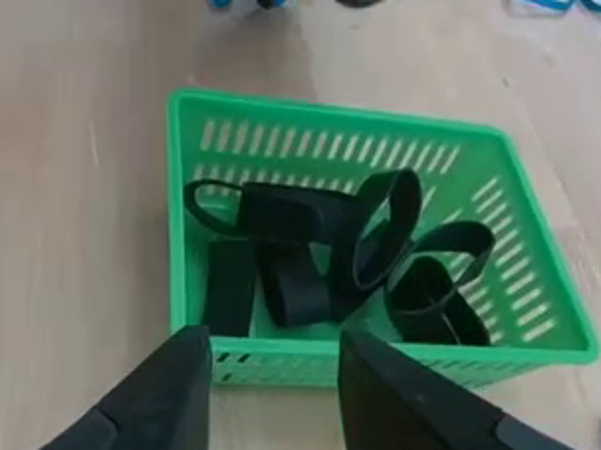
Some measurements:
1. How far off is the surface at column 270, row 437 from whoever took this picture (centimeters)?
about 23.8 centimeters
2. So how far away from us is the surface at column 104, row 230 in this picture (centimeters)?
about 26.7 centimeters
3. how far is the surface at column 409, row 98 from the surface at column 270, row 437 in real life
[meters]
about 0.227 meters
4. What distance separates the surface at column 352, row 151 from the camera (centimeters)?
about 28.6 centimeters
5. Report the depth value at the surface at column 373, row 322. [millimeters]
about 278 millimeters
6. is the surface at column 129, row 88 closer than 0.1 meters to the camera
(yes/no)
no
